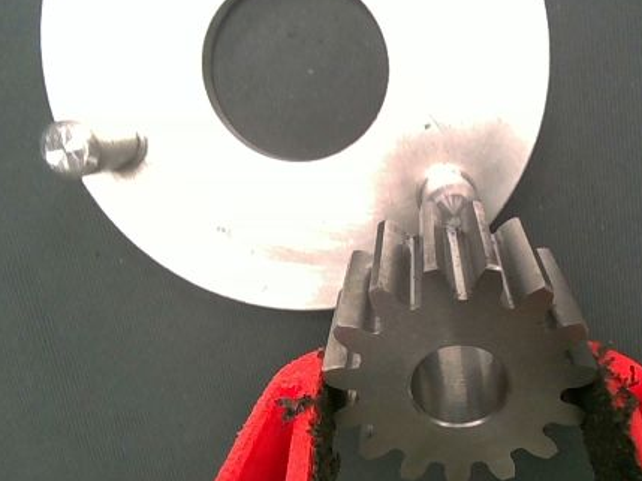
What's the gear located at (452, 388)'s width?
Approximately 3.8 centimetres.
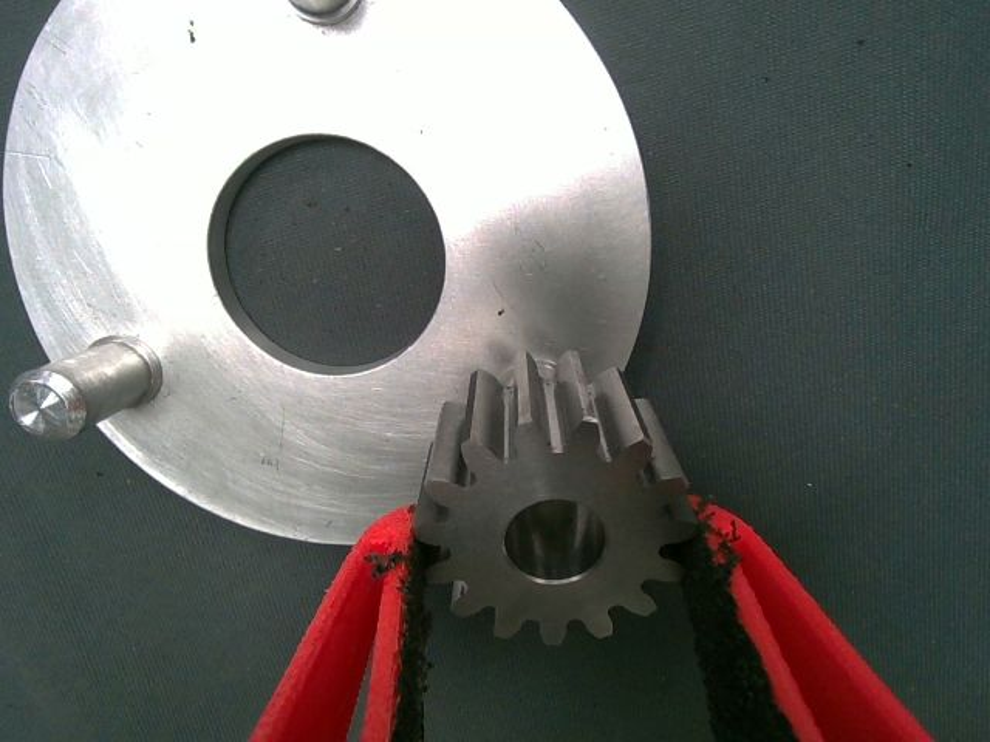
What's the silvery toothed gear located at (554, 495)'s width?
Approximately 3.8 centimetres.
